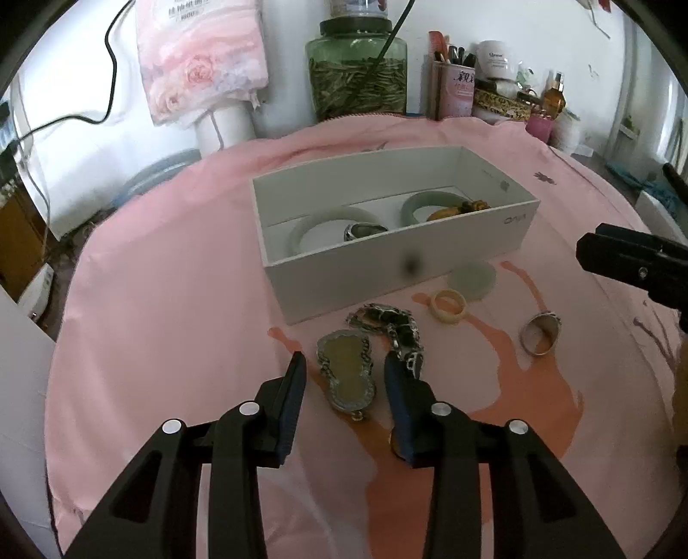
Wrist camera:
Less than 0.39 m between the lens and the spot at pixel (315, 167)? Yes.
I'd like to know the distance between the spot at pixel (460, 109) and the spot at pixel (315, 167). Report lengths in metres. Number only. 0.285
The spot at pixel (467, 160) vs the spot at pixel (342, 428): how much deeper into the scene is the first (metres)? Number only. 0.085
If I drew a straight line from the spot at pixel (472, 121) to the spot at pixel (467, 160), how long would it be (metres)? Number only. 0.170
